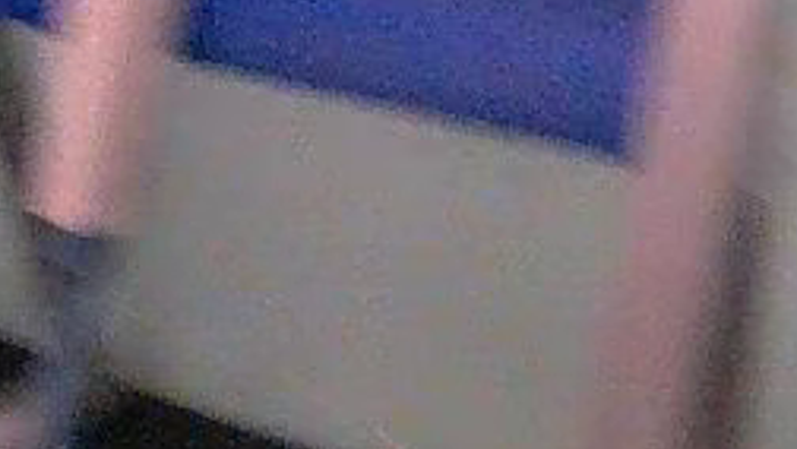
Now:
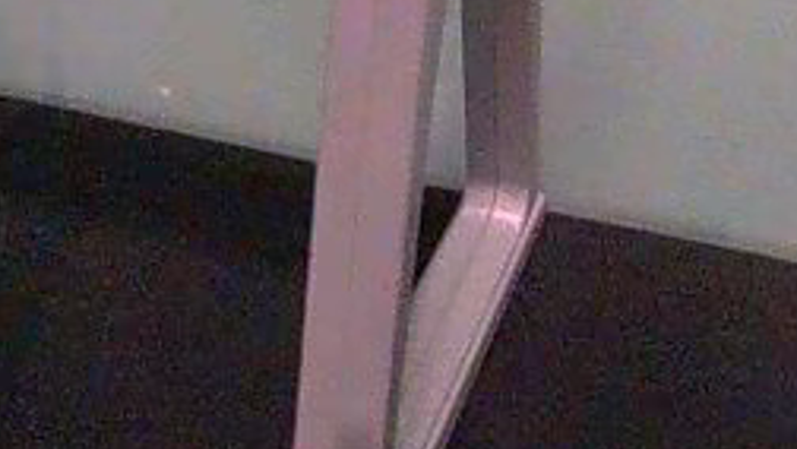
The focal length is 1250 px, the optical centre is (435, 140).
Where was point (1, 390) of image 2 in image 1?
out of view
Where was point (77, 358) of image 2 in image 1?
out of view
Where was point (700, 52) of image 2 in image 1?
out of view
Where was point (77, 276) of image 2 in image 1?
out of view
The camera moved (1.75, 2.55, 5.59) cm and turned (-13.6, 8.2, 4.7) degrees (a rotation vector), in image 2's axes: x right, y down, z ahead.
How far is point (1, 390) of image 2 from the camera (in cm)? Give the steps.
In image 1: out of view, so can't triangulate
Estimated depth ≈ 34.8 cm
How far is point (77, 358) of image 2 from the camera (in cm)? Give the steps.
In image 1: out of view, so can't triangulate
Estimated depth ≈ 36.1 cm
